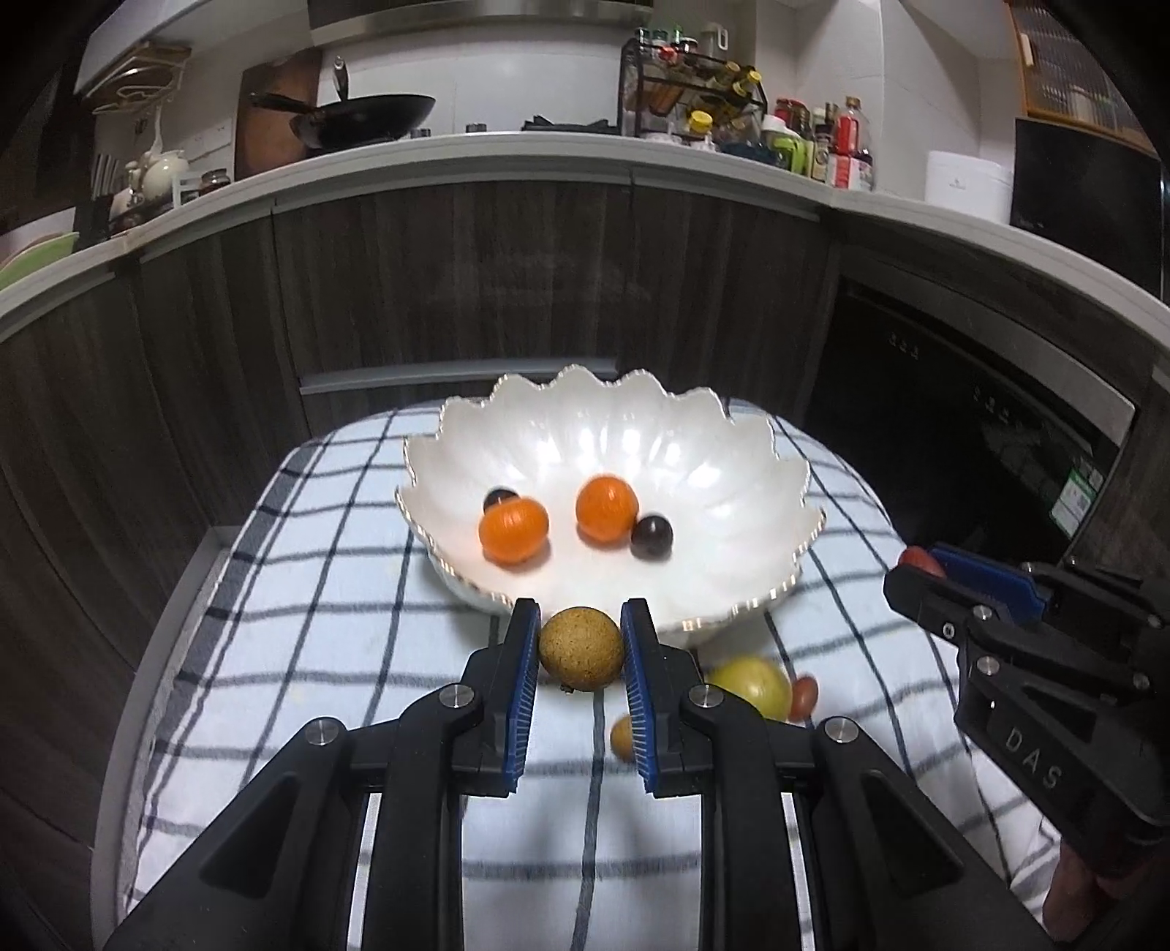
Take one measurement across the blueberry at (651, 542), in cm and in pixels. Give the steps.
Actual size ≈ 3.1 cm
Opposite edges: (651, 514), (651, 559)
Size in the image = 559 − 514 = 45 px
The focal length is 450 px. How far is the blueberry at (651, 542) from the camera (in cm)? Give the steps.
Distance = focal length × actual size ÷ size in the image = 450 × 3.1 ÷ 45 = 31.0 cm
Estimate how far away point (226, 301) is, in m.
0.558
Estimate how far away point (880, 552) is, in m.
0.315
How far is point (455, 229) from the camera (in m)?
0.586
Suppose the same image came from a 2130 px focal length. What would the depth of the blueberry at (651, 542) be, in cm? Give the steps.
Distance = focal length × actual size ÷ size in the image = 2130 × 3.1 ÷ 45 = 146.7 cm
